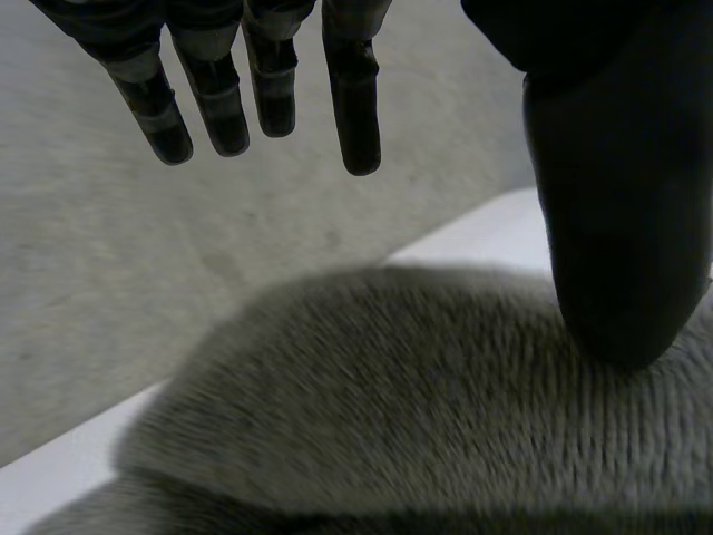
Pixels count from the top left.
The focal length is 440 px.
Q: If you measured straight from pixel column 388, row 116 to pixel column 108, row 146 with a ruler, what would you get?
A: 43.6 cm.
Q: Depth-wise, pixel column 275, row 273 or pixel column 33, row 168: which comes first?
A: Pixel column 33, row 168.
Q: Tell me the distance from the viewpoint to pixel column 133, row 291.
A: 53.5 cm.
Q: Estimate depth: pixel column 108, row 146.
A: 51.6 cm.
Q: distance from camera to pixel column 475, row 90?
A: 86.9 cm.
